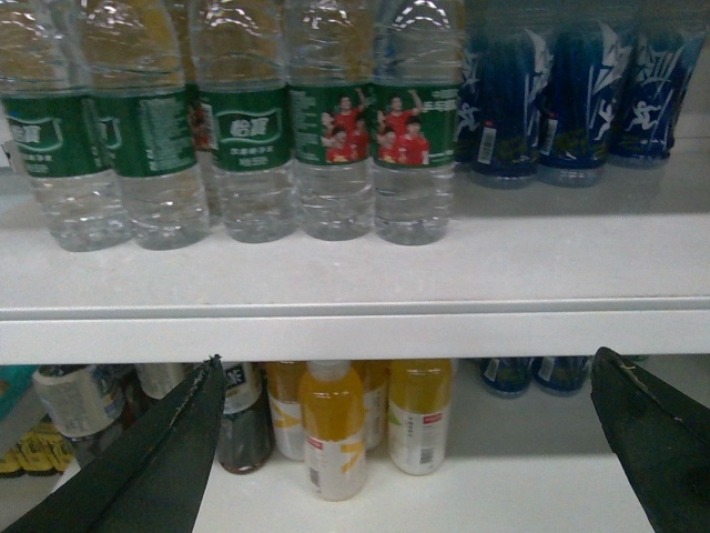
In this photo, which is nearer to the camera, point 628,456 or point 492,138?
point 628,456

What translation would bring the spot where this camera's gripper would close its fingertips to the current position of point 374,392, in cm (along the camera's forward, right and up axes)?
(37.4, 0.1, -9.9)

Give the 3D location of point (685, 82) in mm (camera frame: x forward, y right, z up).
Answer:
(464, 336, 206)

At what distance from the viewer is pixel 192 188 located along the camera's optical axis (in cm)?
34.0

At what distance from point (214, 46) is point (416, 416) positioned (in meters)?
0.37

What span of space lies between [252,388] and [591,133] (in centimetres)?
42.7

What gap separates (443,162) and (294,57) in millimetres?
125

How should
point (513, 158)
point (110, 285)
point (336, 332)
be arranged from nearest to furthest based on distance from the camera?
1. point (336, 332)
2. point (110, 285)
3. point (513, 158)

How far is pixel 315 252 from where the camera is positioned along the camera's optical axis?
34.5 centimetres

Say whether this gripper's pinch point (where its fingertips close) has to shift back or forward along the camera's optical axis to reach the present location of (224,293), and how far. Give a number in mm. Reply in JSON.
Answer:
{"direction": "forward", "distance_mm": 195}

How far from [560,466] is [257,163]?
472 millimetres

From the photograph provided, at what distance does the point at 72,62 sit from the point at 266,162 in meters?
0.14

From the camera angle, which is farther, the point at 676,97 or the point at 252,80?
the point at 676,97

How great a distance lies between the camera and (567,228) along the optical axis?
38.0cm

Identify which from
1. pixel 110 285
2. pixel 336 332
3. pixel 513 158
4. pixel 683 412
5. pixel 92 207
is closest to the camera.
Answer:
pixel 683 412

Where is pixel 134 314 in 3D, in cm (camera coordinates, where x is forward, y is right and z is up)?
(28.3, -14.7, -2.3)

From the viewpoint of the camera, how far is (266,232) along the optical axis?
1.174 ft

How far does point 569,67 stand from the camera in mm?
415

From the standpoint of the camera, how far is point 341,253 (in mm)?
342

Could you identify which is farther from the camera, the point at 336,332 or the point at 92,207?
the point at 92,207

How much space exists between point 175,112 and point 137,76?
0.03 metres

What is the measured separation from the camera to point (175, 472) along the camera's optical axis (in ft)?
0.25

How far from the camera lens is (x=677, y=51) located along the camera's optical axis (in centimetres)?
44.4

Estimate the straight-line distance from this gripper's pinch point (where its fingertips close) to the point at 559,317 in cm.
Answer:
21.5

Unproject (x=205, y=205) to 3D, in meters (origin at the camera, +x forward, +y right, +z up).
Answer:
(0.360, -0.129, 0.059)

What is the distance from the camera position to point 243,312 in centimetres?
28.3

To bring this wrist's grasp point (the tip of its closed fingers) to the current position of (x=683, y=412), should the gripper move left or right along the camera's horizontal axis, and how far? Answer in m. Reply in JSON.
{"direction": "right", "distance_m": 0.046}
